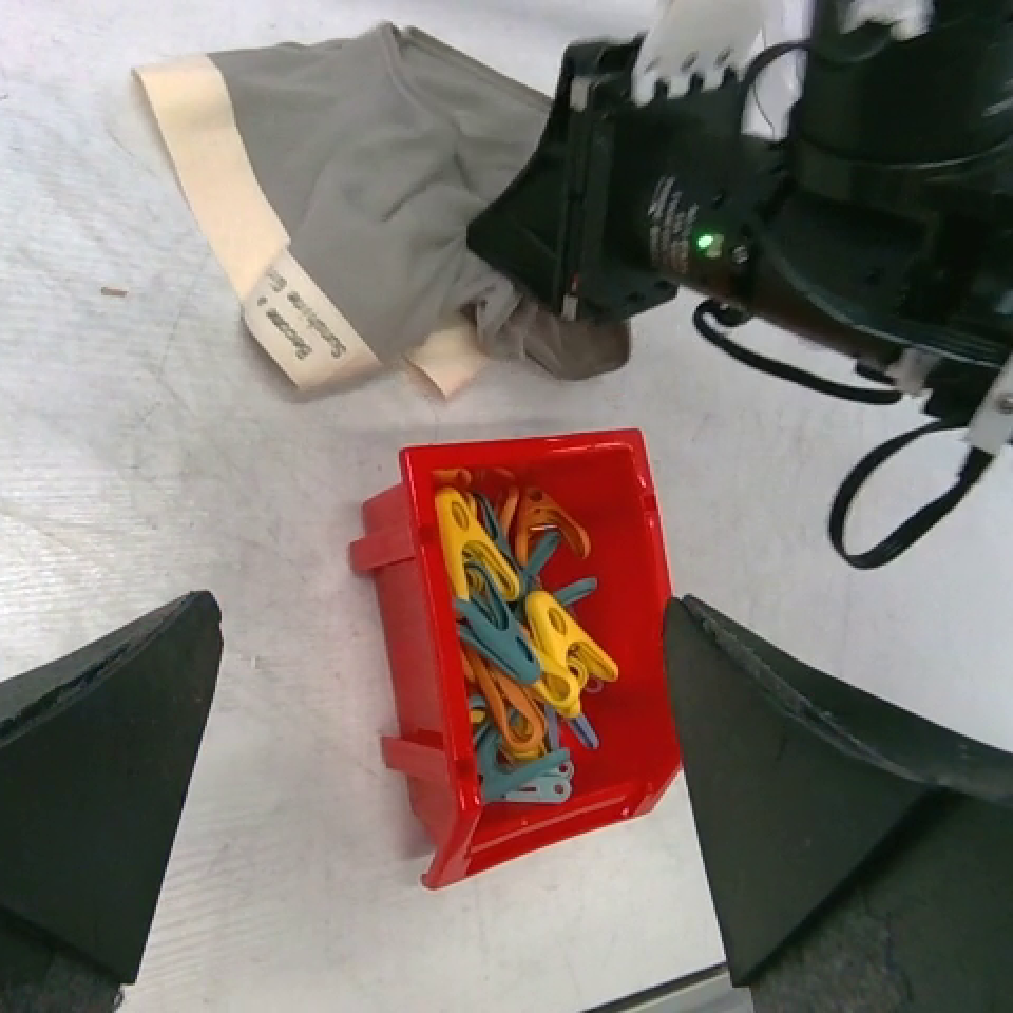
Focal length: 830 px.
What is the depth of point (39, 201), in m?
0.349
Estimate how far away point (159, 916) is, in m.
0.325
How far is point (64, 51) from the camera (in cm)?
36.4
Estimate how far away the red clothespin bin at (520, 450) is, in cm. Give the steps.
True size ≈ 18.0 cm
Edge pixels: (489, 442), (555, 842)
Size in pixels = √((555 − 489)² + (842 − 442)²) = 405 px
Depth = focal length × true size / size in pixels = 830 × 18.0 / 405 = 36.9 cm
